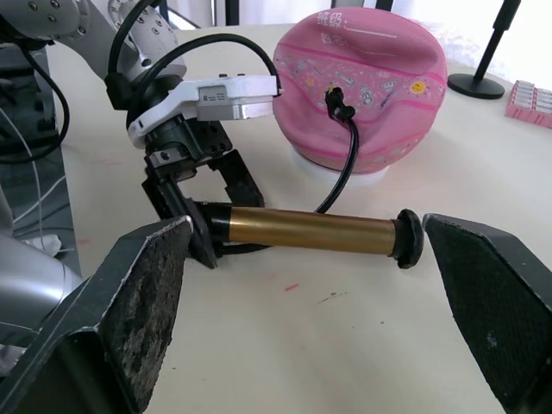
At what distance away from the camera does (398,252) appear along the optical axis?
27.0 cm

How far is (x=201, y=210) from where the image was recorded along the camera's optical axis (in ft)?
0.829

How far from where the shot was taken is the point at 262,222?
258 mm

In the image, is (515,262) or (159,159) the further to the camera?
(159,159)

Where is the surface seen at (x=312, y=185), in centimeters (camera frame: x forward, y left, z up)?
(36.1, -3.8, 2.0)

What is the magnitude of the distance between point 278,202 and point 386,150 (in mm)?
113

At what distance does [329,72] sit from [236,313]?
0.878 feet

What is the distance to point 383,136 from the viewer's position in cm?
30.6

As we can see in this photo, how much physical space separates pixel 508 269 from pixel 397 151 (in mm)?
261

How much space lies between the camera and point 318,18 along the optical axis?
348 mm

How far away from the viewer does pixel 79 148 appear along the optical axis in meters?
0.385

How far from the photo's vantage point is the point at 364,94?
0.349 metres

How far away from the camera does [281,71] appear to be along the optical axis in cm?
36.4

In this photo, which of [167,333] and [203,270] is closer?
[167,333]

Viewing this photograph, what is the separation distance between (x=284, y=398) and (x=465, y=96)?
0.599 m

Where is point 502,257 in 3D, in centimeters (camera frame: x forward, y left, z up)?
(6.8, -4.6, -1.1)

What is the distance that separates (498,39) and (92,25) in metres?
0.615

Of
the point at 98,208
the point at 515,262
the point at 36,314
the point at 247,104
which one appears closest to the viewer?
the point at 515,262

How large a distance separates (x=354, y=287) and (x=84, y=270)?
0.210 m

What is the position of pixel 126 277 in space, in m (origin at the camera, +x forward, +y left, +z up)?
(0.063, 0.028, -0.014)

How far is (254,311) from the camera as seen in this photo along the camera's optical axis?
24.5 centimetres

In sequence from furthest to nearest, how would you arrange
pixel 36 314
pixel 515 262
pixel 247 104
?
pixel 36 314 → pixel 247 104 → pixel 515 262

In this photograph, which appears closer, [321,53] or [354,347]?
[354,347]
